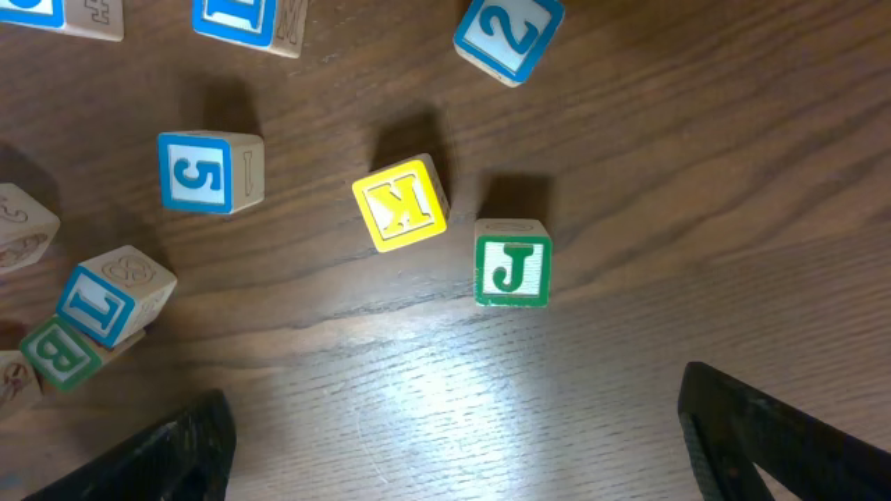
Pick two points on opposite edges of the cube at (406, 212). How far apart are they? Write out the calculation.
Physical size ≈ 3.1 cm
Edge pixels: (389, 167), (418, 241)
Size in pixels = sqrt((418 - 389)^2 + (241 - 167)^2) = 79 px
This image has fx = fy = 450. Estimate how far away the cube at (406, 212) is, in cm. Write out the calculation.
Distance = focal length * physical size / size in pixels = 450 * 3.1 / 79 = 17.7 cm
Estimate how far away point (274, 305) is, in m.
0.23
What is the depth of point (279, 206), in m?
0.21
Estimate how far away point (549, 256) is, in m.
0.18
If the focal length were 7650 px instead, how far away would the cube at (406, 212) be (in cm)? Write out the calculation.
Distance = focal length * physical size / size in pixels = 7650 * 3.1 / 79 = 300.2 cm
